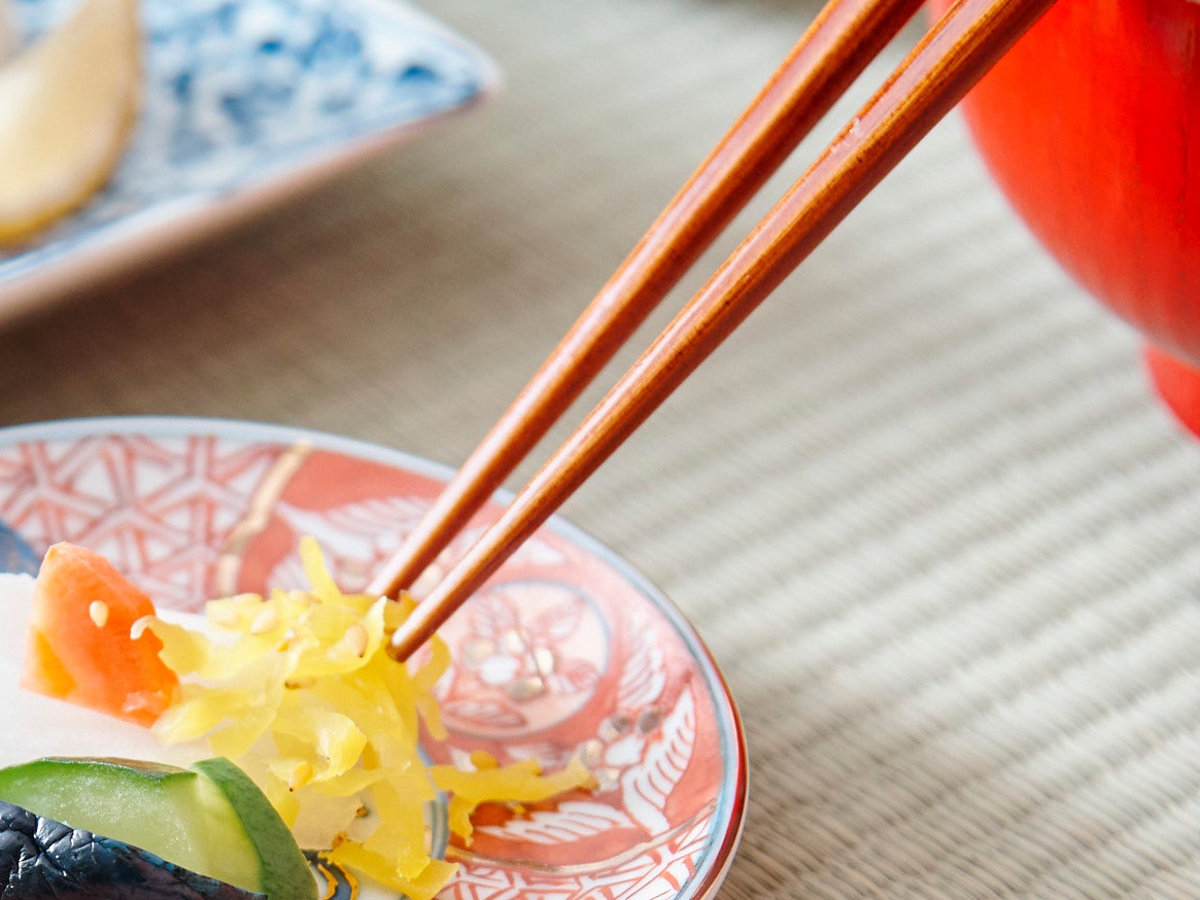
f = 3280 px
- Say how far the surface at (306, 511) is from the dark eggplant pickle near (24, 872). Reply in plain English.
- The surface at (306, 511) and the dark eggplant pickle near (24, 872) are 6.9 cm apart.
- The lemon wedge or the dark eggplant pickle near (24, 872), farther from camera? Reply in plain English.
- Between the lemon wedge and the dark eggplant pickle near (24, 872), the greater distance from the camera belongs to the lemon wedge.
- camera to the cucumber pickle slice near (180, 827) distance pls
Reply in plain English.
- The camera is separated from the cucumber pickle slice near (180, 827) by 28.6 cm.
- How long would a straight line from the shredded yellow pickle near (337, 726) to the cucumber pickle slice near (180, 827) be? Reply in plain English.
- Going straight from the shredded yellow pickle near (337, 726) to the cucumber pickle slice near (180, 827) covers 2.0 cm.
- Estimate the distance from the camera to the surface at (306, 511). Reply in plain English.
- By my estimate, the surface at (306, 511) is 33.8 cm from the camera.
